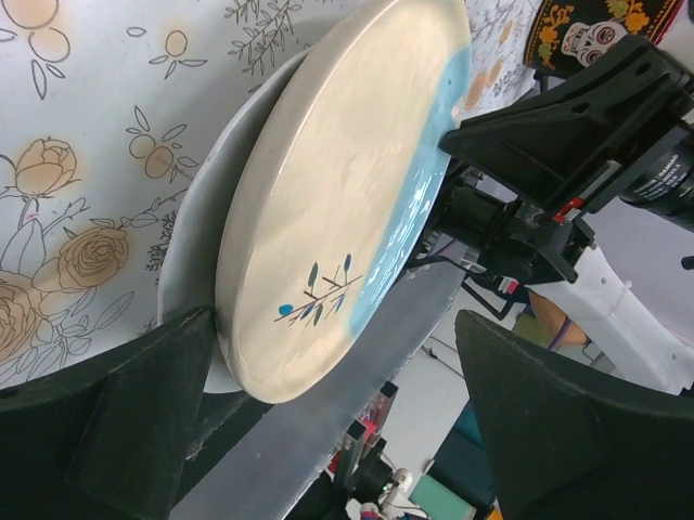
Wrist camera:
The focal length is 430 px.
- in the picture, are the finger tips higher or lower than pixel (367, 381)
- higher
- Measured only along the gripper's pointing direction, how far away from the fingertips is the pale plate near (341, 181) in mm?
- 58 mm
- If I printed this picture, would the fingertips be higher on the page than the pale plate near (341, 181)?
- no
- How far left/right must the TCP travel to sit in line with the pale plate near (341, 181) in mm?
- right: 2 mm
